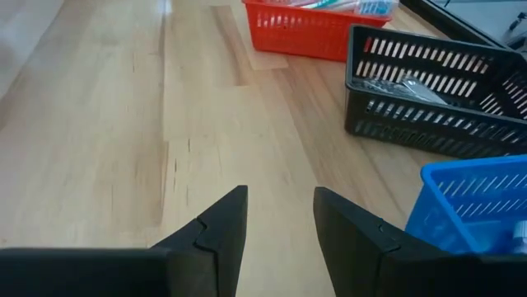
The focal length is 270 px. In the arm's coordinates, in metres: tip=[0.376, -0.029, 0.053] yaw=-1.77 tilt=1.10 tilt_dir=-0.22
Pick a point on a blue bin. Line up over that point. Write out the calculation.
Blue bin: at (471, 205)
Spot straight below the gripper: (273, 258)
Gap right in the image ≈ 0.123 m
Gap up in the image ≈ 0.028 m
Image right, in the arm's axes = (cos(yaw), sin(yaw)) = (cos(-1.77), sin(-1.77)) = (-0.198, -0.980)
Image up, in the arm's axes = (-sin(yaw), cos(yaw)) = (0.980, -0.198)
Move = gap right · image right + gap up · image up = 0.123 · (-0.198, -0.980) + 0.028 · (0.980, -0.198) = (0.003, -0.126) m
Target = tip + move = (0.376, -0.029) + (0.003, -0.126) = (0.379, -0.155) m
Length of the move = √(0.003² + (-0.126)²) = 0.126 m
Lined up already (within 0.02 m)? 0.126 ≥ 0.02, so no
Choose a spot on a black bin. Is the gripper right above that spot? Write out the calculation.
Black bin: at (473, 128)
Spot straight below the gripper: (273, 258)
Gap right in the image ≈ 0.139 m
Gap up in the image ≈ 0.078 m
Image right, in the arm's axes = (cos(yaw), sin(yaw)) = (cos(-1.77), sin(-1.77)) = (-0.198, -0.980)
Image up, in the arm's axes = (-sin(yaw), cos(yaw)) = (0.980, -0.198)
Move = gap right · image right + gap up · image up = 0.139 · (-0.198, -0.980) + 0.078 · (0.980, -0.198) = (0.049, -0.152) m
Target = tip + move = (0.376, -0.029) + (0.049, -0.152) = (0.425, -0.181) m
Length of the move = √(0.049² + (-0.152)²) = 0.160 m
Lined up (within 0.02 m)? 0.160 ≥ 0.02, so no
